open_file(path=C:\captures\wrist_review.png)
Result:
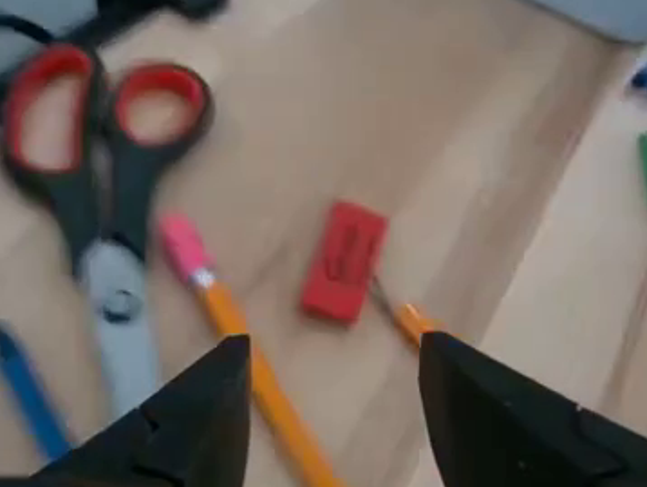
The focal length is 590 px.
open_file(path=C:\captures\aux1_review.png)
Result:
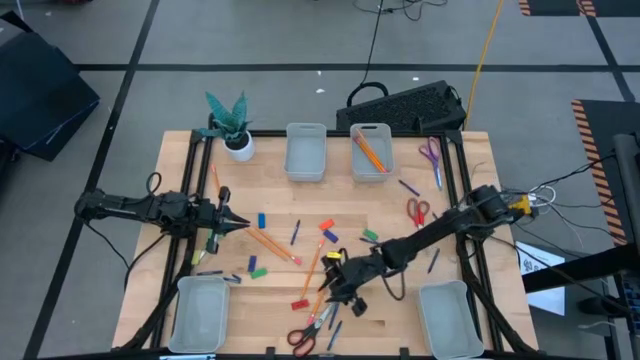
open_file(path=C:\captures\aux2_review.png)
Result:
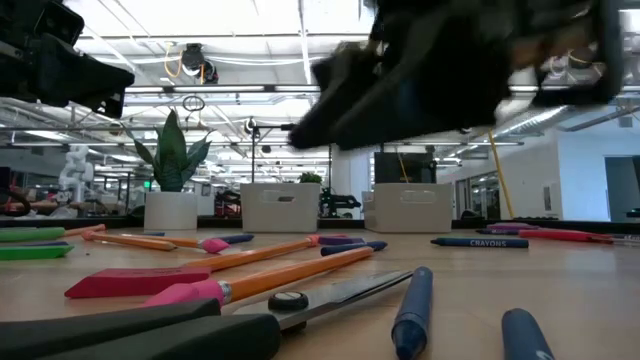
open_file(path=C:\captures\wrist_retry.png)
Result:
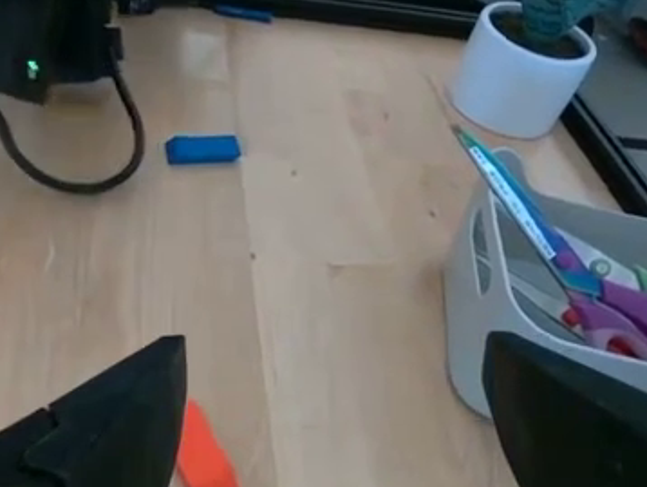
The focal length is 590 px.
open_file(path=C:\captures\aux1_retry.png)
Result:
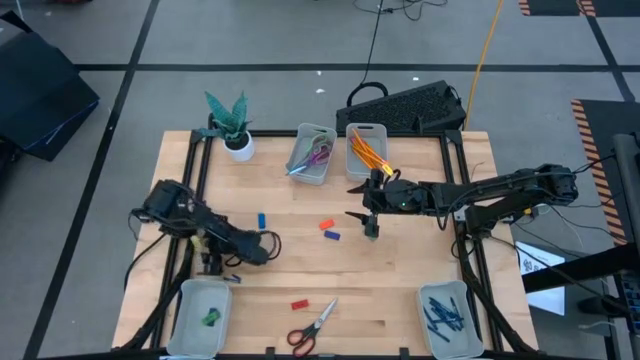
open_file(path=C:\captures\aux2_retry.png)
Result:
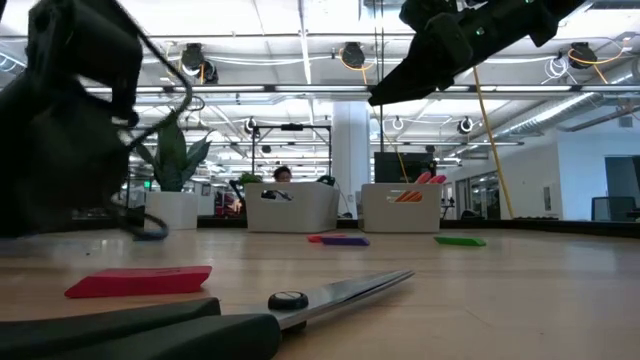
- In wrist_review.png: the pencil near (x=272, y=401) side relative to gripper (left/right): left
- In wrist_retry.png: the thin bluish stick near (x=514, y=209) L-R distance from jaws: right: 4.4 in
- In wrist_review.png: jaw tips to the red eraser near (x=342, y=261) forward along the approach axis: 3.4 in
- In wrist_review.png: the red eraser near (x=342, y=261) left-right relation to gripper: right
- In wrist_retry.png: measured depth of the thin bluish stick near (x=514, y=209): 11.8 in
